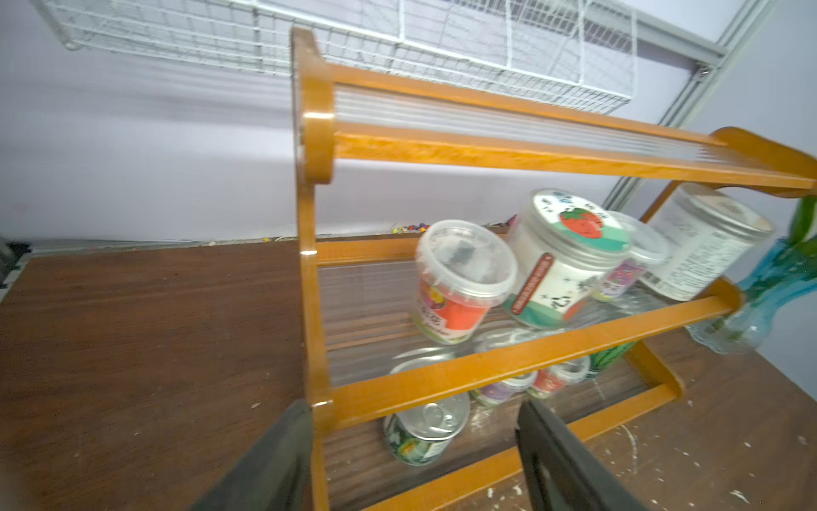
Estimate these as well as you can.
<question>lateral offset of the strawberry jar at x=568, y=242 from the gripper fingers? Answer in centimetres. Answer in JSON. Count right as positive.</question>
<answer>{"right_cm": 11.0}</answer>
<question>Can you confirm the white-lidded tin at x=710, y=228 lies to the right of the end effector? Answer in JSON.</question>
<answer>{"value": true}</answer>
<question>Still short of the white-lidded tin at x=710, y=228 after the jaws advance 40 centimetres straight ahead? Answer in JSON.</question>
<answer>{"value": false}</answer>
